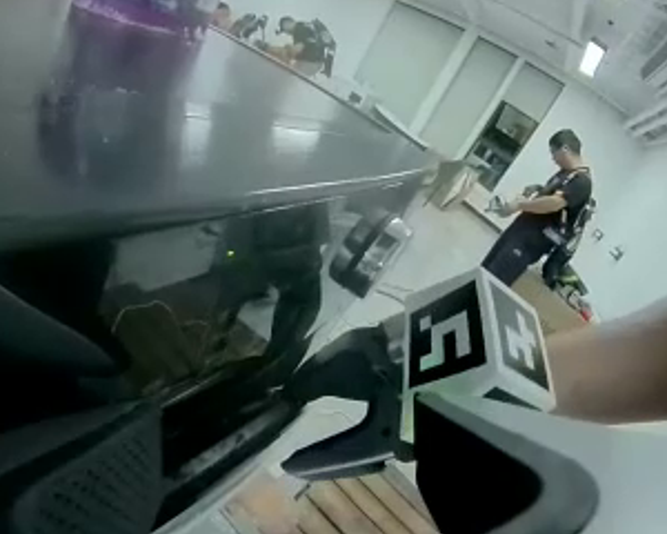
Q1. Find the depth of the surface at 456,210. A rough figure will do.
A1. 5.1 m.

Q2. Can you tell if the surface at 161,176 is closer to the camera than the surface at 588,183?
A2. Yes.

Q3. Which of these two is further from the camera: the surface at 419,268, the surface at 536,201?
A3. The surface at 419,268.

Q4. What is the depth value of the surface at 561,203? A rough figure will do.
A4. 2.0 m.

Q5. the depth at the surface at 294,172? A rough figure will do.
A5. 0.1 m.

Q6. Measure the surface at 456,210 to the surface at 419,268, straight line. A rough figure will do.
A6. 2.6 m.

